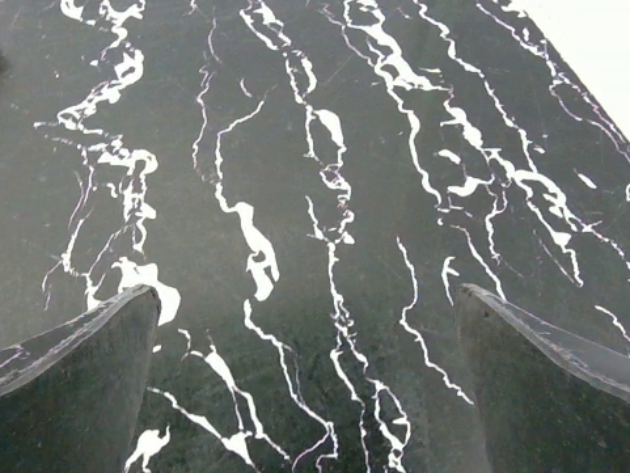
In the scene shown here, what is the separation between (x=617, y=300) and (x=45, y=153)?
0.288 m

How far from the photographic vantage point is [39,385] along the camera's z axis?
84 millimetres

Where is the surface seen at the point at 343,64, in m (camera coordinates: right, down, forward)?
(0.017, -0.101, 0.301)

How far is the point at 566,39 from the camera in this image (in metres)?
0.313

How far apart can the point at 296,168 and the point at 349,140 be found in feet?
0.108

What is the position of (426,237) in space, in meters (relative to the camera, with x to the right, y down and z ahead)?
(0.052, 0.001, 0.242)

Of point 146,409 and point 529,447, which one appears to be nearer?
point 529,447

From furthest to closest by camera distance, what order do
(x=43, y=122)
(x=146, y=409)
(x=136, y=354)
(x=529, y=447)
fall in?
(x=43, y=122) → (x=146, y=409) → (x=136, y=354) → (x=529, y=447)

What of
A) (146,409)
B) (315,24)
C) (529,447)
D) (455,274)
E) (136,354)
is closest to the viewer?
(529,447)

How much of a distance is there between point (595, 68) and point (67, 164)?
0.302 metres

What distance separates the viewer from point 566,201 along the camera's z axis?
253mm

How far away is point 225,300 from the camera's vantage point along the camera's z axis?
22.6 cm

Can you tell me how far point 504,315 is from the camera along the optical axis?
0.116m

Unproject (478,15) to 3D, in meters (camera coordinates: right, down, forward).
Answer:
(0.104, -0.141, 0.324)

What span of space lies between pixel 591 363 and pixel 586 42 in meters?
0.288

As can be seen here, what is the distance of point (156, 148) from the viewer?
0.881 ft

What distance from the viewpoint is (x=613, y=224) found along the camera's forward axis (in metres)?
0.246

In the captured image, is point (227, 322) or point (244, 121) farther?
point (244, 121)

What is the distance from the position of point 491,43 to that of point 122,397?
0.290m

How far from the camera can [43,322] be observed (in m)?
0.220

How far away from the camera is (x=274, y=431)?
0.198 meters

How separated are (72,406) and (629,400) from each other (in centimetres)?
9.2

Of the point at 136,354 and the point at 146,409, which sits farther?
the point at 146,409
